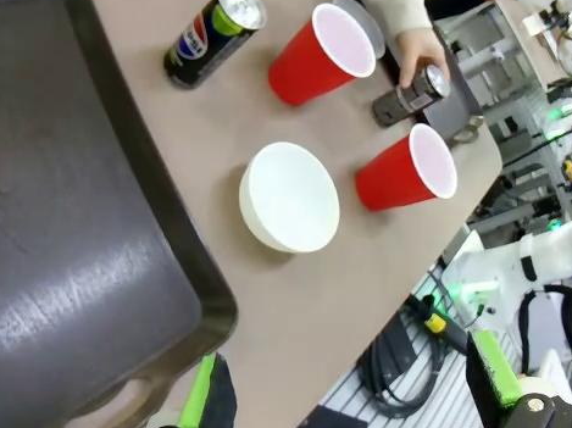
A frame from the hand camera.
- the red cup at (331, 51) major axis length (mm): 133
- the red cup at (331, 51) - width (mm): 80
